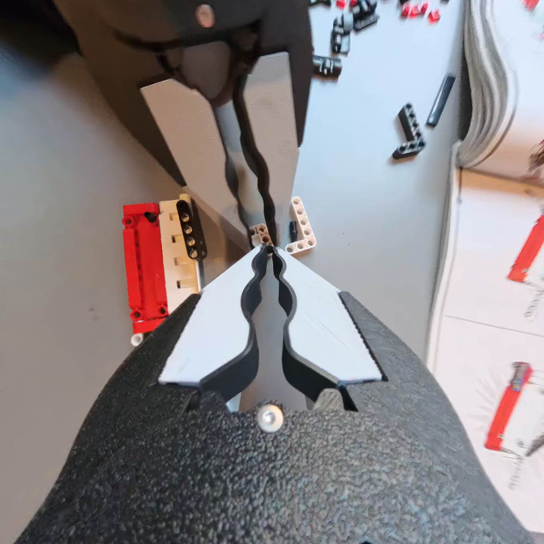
The distance from the camera to the spot at (x=141, y=157) is 17.1 cm.
The real-world distance between the spot at (x=389, y=375) and the spot at (x=121, y=286) is approximately 16.9 cm.
Seen from the camera, of the spot at (x=121, y=286) and the spot at (x=389, y=375) the further one is the spot at (x=121, y=286).
The z-distance from the camera to the spot at (x=509, y=205) is 17.4 cm.
